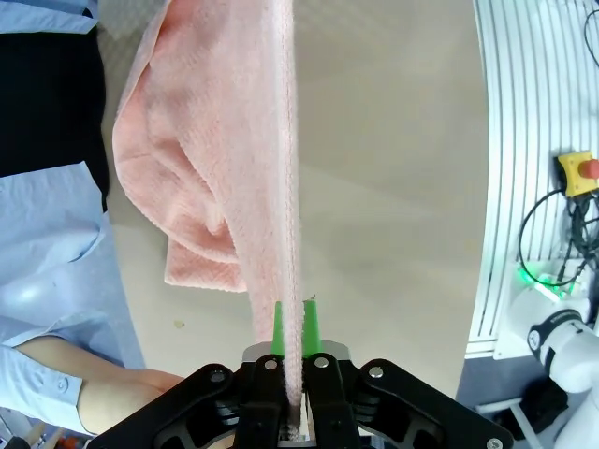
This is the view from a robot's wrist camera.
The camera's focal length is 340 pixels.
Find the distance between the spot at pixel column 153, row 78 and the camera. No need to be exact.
around 16 in
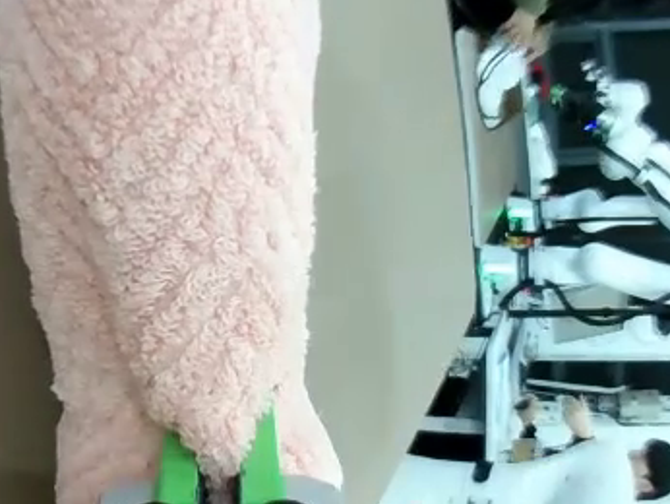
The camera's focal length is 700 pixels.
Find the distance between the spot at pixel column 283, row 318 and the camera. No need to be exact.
around 6 in
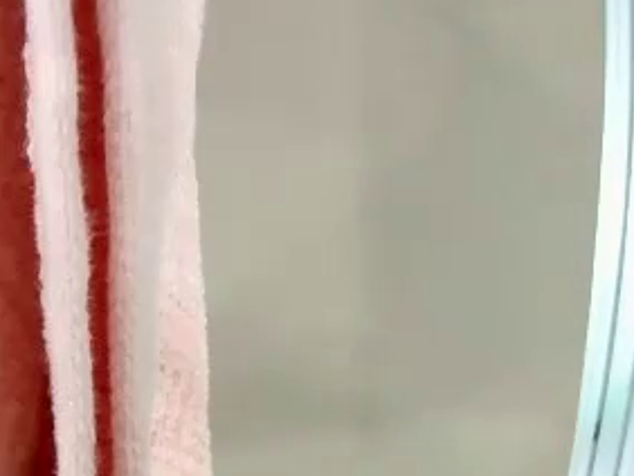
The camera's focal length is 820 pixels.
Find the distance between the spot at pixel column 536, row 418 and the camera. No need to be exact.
around 22 in
